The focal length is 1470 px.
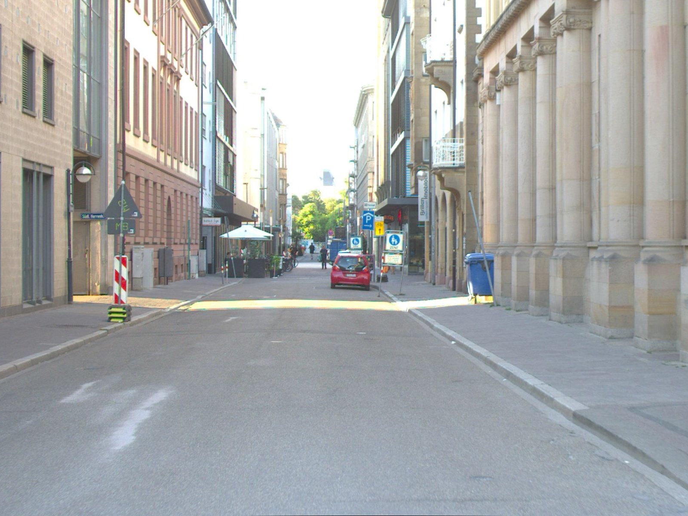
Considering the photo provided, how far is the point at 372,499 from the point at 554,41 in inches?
951

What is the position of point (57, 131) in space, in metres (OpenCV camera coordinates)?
(-6.78, -2.97, 35.01)

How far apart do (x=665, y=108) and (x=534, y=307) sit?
41.0 ft

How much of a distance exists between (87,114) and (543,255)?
12.9 metres

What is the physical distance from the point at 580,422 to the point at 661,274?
832cm

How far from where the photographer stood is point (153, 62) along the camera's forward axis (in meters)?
53.2

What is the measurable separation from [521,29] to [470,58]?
14.9 meters

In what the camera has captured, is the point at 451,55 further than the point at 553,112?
Yes

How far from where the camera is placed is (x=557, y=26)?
31.6 meters

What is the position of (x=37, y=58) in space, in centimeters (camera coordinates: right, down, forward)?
(-679, -440, 3272)

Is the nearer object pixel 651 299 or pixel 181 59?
pixel 651 299

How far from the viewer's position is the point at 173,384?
15.8 metres

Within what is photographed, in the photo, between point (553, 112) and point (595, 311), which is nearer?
point (595, 311)

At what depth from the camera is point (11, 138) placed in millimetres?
30149

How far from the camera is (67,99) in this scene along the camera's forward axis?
3650 centimetres

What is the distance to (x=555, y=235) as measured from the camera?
1247 inches

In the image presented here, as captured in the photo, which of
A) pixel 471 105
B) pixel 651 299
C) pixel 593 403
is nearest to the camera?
pixel 593 403

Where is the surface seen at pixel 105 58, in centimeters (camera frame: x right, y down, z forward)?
(-700, -582, 4346)

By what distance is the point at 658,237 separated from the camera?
22.9 m

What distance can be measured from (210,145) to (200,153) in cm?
629

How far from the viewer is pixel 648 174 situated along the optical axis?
2335 centimetres

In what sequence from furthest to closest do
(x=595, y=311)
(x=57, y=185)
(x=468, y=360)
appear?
(x=57, y=185) → (x=595, y=311) → (x=468, y=360)

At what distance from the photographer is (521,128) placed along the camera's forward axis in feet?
123
